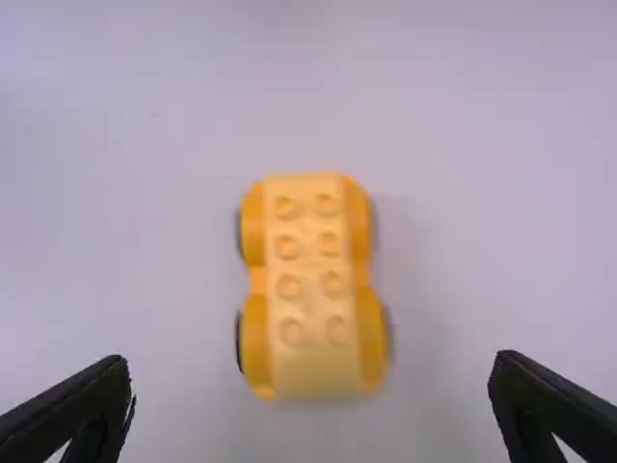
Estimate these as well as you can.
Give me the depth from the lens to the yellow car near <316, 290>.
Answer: 14.1 centimeters.
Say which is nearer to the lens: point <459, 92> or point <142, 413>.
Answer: Point <142, 413>.
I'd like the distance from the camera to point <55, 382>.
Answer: 16.6 centimeters.
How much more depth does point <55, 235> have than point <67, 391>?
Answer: 11.7 centimeters.
